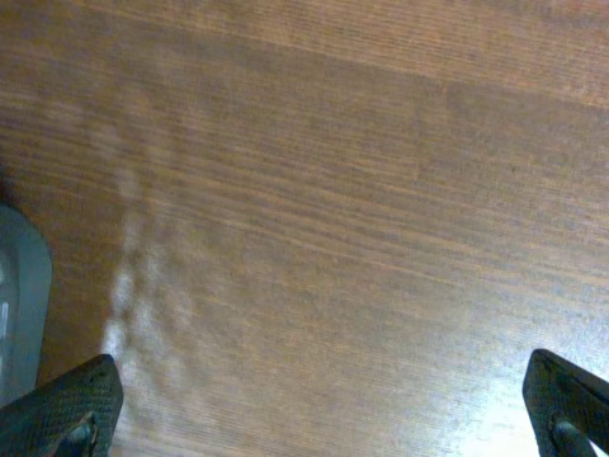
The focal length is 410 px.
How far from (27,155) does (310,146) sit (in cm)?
17.3

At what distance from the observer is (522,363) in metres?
0.229

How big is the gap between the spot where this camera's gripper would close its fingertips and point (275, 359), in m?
0.166

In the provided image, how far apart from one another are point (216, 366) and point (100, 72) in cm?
18.7

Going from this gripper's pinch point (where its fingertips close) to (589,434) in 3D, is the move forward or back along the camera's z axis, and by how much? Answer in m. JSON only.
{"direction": "back", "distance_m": 0.024}

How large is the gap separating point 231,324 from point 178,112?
5.05 inches

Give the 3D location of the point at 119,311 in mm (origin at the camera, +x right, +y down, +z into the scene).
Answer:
(-116, 52, 264)

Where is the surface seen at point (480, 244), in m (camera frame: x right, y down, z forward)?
(0.097, 0.009, 0.222)

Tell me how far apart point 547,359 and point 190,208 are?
20.3cm

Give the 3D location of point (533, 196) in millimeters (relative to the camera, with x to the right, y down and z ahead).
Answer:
(123, -17, 214)

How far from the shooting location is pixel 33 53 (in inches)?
9.67

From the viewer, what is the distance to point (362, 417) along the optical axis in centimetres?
25.0

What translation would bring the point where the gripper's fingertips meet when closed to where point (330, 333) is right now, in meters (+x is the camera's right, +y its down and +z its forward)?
(0.012, 0.028, 0.149)

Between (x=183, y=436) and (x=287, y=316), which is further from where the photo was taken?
(x=183, y=436)

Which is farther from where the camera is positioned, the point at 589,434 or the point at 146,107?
the point at 146,107

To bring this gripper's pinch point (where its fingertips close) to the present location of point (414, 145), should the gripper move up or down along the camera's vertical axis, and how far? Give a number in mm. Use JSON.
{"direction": "up", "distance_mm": 79}

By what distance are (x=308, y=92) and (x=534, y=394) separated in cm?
18.2

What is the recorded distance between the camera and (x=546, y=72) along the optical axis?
0.666 ft

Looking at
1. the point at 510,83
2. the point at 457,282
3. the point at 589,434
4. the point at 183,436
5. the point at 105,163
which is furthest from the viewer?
the point at 183,436

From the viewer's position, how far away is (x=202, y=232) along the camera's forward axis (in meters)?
0.247

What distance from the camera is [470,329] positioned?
0.231 meters

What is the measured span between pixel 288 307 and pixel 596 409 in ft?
0.617

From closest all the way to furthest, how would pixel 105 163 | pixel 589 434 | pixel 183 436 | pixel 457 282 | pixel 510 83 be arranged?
pixel 589 434 → pixel 510 83 → pixel 457 282 → pixel 105 163 → pixel 183 436

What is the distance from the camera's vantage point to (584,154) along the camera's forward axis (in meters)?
0.206

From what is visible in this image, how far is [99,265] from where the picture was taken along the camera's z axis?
26.1cm

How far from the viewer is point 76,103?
0.246 m

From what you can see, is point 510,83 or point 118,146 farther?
point 118,146
